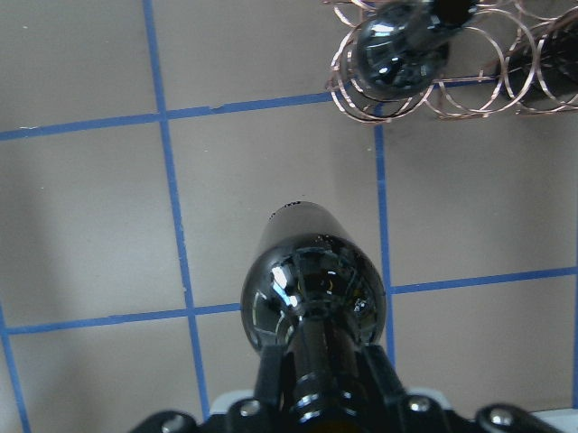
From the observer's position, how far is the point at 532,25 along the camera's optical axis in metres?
0.460

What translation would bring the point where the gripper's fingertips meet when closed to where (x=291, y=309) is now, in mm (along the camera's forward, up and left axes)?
(20, 19, 12)

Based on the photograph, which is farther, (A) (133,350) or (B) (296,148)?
(A) (133,350)

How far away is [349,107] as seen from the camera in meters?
0.475

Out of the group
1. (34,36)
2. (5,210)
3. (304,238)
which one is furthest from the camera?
(5,210)

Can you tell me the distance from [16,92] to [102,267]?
0.223 metres

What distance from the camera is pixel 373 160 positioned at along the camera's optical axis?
19.18 inches

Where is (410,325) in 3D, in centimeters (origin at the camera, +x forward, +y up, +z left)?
(52.5, -14.0, -14.6)

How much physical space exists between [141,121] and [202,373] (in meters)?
0.322

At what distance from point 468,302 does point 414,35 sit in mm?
377

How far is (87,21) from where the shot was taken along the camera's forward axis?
45.8cm

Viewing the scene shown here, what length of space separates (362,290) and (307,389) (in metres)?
0.083

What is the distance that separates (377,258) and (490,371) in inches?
8.44

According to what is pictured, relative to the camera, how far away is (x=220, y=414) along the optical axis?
0.108 metres

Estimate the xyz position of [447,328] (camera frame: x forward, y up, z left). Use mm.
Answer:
(526, -145, -193)

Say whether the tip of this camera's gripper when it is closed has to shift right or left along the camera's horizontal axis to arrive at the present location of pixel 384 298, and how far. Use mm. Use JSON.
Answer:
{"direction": "right", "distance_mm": 34}

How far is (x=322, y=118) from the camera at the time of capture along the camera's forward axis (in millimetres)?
478

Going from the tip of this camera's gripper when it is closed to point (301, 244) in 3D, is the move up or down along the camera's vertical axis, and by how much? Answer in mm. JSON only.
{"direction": "up", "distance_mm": 45}

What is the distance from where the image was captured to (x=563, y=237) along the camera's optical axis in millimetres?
505

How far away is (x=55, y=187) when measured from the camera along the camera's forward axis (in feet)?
1.611

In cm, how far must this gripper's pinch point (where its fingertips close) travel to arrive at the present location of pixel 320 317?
2.0

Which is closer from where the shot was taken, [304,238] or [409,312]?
[304,238]

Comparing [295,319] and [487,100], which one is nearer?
[295,319]

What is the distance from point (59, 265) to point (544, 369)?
2.055 feet

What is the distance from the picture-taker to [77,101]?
474mm

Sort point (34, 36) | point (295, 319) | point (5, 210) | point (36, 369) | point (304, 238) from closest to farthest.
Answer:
point (295, 319)
point (304, 238)
point (34, 36)
point (5, 210)
point (36, 369)

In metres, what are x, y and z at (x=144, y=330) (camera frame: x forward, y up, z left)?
(0.524, -0.147, 0.188)
